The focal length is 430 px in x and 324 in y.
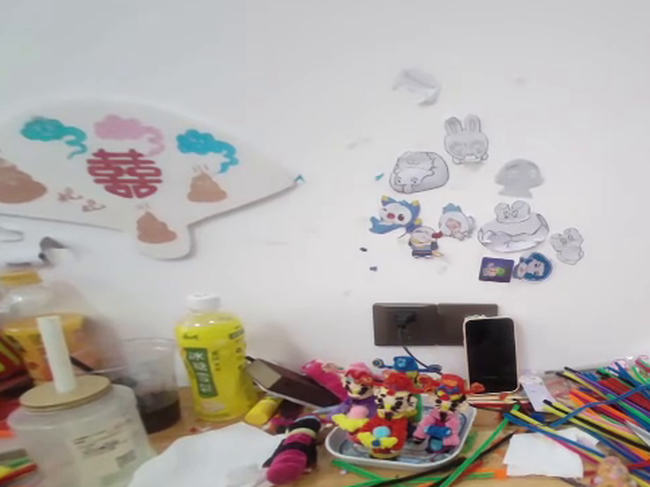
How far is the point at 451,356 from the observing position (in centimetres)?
61.1

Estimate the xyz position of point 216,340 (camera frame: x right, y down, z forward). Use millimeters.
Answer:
(-112, 148, 577)

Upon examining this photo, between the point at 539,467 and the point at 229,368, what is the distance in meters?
0.390

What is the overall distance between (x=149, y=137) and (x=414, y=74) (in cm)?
29.8

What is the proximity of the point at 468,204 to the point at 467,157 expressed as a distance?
2.89 inches

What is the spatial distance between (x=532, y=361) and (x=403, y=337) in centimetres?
19.9

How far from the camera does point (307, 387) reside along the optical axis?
567mm

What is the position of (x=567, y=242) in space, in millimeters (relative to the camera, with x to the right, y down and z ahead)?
(304, -11, 515)

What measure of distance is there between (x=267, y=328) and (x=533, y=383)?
1.248 ft

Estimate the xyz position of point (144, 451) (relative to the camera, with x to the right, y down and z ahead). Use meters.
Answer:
(-0.167, 0.276, 0.515)

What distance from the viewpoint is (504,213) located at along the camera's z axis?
0.530 meters

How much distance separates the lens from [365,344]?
0.634 metres

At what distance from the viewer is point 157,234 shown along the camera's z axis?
0.652m

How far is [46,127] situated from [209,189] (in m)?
0.152

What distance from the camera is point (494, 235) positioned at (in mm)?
541

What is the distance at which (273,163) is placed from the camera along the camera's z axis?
0.595 metres

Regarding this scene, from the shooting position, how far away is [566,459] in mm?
371

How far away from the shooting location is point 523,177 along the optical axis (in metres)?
0.515
